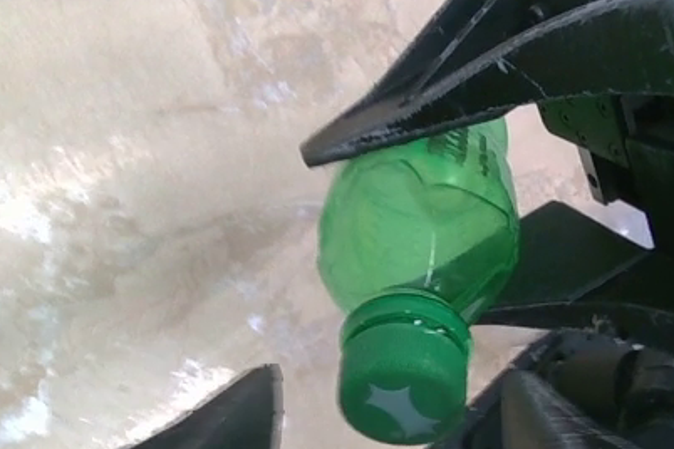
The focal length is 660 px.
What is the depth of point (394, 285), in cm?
16.3
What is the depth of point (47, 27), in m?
0.288
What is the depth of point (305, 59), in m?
0.379
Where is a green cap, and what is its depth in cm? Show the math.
Position in the image: (404, 340)
Endpoints: (399, 442), (409, 292)
Apparent size = sqrt((409 - 399)**2 + (442 - 292)**2) = 150 px
True size ~ 3.5 cm
Depth = focal length * true size / apparent size = 660 * 3.5 / 150 = 15.4 cm
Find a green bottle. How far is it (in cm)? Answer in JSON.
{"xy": [419, 218], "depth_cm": 17.1}
